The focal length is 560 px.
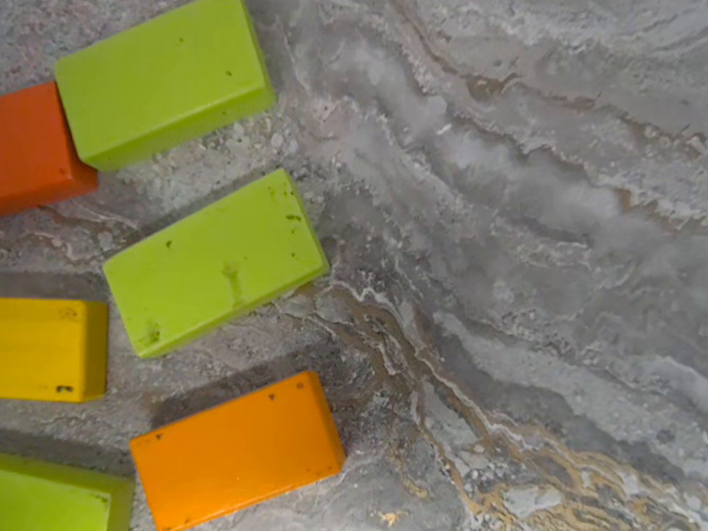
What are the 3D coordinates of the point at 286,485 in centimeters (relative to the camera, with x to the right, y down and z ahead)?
(-2.0, 6.0, 15.6)

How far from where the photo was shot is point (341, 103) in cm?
18.4

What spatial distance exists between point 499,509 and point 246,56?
147 mm

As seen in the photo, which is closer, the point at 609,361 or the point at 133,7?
the point at 609,361

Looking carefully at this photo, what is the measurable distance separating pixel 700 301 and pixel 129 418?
0.594 feet

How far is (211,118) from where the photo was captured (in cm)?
17.8

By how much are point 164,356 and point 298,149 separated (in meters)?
0.076

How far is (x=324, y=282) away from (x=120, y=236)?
0.226ft

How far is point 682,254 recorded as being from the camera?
0.549ft

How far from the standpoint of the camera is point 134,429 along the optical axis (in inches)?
7.05

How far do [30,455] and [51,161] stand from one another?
3.55 inches

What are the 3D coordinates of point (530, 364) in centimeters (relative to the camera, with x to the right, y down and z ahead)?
(5.4, 2.9, 16.8)

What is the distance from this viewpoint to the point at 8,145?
0.174m

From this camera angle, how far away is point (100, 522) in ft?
0.530

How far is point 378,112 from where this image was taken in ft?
0.598

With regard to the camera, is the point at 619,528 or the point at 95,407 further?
the point at 95,407

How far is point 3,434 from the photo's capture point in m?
0.183

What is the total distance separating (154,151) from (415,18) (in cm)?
9.2

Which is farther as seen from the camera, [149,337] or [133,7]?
[133,7]

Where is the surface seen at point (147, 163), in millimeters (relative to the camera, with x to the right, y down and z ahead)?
(-67, -30, 186)

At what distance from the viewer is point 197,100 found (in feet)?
0.564
